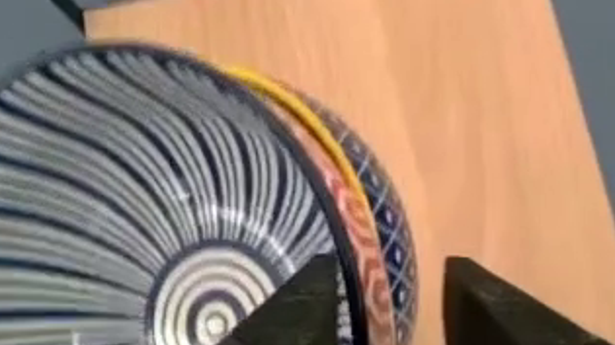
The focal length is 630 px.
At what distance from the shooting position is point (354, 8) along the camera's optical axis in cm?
26.8

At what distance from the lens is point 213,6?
10.68 inches

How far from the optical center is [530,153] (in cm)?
24.9

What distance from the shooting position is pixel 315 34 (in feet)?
0.873

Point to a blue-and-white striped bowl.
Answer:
(114, 250)

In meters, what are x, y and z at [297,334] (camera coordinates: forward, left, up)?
(0.075, 0.001, -0.019)

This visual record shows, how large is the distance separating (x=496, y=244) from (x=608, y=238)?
0.043 meters

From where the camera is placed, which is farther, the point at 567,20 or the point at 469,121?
the point at 567,20

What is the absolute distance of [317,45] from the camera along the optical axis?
0.869 ft

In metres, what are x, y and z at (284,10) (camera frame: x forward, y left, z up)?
(0.269, 0.010, 0.069)

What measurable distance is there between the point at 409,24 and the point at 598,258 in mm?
121

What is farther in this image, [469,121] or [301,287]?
[469,121]

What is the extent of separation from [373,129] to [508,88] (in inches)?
2.28

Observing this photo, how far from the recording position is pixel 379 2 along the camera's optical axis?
26.8cm

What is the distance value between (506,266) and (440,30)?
0.330ft

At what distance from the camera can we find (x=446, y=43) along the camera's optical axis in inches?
10.32

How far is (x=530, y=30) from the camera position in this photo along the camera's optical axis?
262 millimetres

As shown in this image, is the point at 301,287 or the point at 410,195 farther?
the point at 410,195
